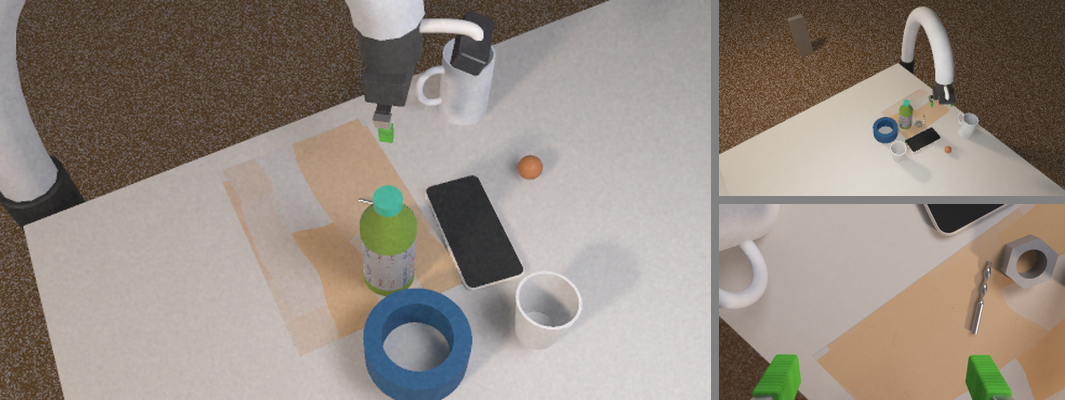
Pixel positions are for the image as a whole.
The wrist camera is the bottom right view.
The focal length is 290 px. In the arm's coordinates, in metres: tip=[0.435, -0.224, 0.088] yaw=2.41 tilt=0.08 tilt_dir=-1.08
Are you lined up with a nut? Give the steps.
Nut: at (1039, 268)
Spot straight below the gripper: (894, 293)
Error right in the picture ≈ 0.106 m
Error up in the picture ≈ 0.026 m
Picture right, in the arm's axes = (cos(yaw), sin(yaw)) = (cos(2.41), sin(2.41)) = (-0.744, 0.668)
Picture up, in the arm's axes = (-sin(yaw), cos(yaw)) = (-0.668, -0.744)
Move = error right × picture right + error up × picture up = 0.106 × (-0.744, 0.668) + 0.026 × (-0.668, -0.744) = (-0.096, 0.051) m
Target = tip + move = (0.435, -0.224) + (-0.096, 0.051) = (0.339, -0.173) m
Length of the move = √((-0.096)² + 0.051²) = 0.109 m
Lined up (within 0.02 m)? 0.109 ≥ 0.02, so no
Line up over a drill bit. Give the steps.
Drill bit: at (981, 299)
Spot straight below the gripper: (894, 293)
Error right in the picture ≈ 0.069 m
Error up in the picture ≈ -0.002 m
Picture right, in the arm's axes = (cos(yaw), sin(yaw)) = (cos(2.41), sin(2.41)) = (-0.744, 0.668)
Picture up, in the arm's axes = (-sin(yaw), cos(yaw)) = (-0.668, -0.744)
Move = error right × picture right + error up × picture up = 0.069 × (-0.744, 0.668) + (-0.002) × (-0.668, -0.744) = (-0.050, 0.048) m
Target = tip + move = (0.435, -0.224) + (-0.050, 0.048) = (0.385, -0.176) m
Length of the move = √((-0.050)² + 0.048²) = 0.069 m
Lined up already (within 0.02 m)? 0.069 ≥ 0.02, so no
